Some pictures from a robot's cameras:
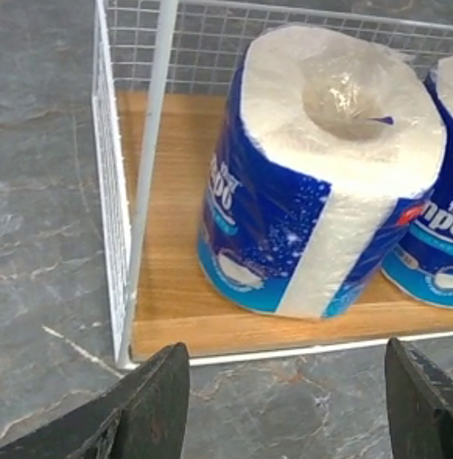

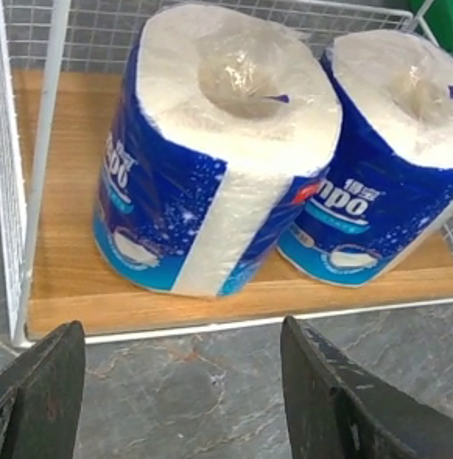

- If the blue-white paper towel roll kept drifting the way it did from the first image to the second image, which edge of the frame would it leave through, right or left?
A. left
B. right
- A.
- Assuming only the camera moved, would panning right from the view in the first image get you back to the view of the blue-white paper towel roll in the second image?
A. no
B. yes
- B.
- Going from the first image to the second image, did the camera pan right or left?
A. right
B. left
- A.
